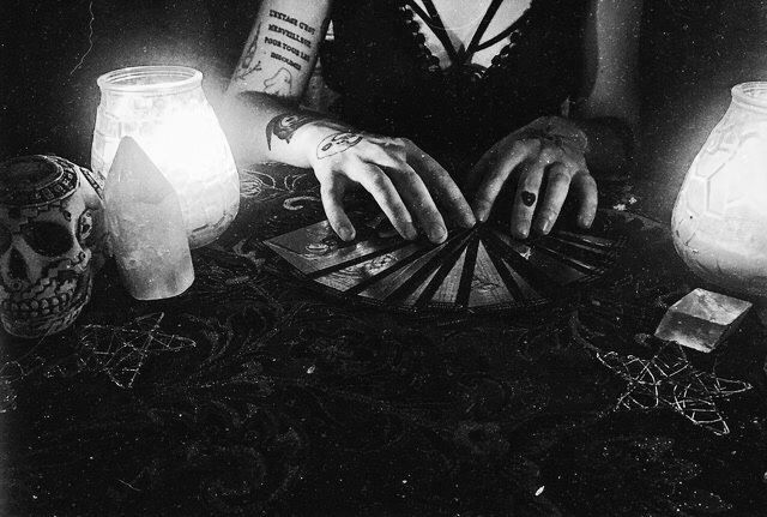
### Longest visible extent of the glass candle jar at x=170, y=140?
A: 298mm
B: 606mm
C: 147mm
C

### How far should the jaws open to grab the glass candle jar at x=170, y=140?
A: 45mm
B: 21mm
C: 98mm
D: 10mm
C

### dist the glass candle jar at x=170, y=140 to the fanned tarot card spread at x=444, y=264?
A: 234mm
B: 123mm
A

